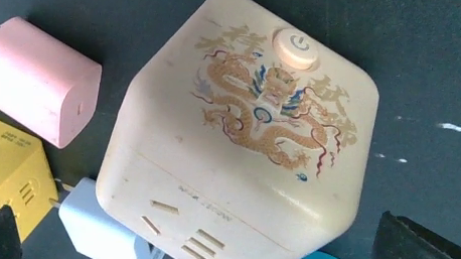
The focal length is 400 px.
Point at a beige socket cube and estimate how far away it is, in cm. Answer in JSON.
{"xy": [236, 161], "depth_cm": 8.0}
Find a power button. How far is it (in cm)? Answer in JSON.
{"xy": [296, 49], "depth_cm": 10.2}
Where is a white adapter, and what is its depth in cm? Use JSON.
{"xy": [99, 237], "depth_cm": 21.6}
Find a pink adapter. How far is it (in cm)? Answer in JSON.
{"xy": [36, 80], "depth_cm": 15.1}
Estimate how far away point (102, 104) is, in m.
0.185
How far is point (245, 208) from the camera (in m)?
0.084
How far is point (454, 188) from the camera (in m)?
0.129
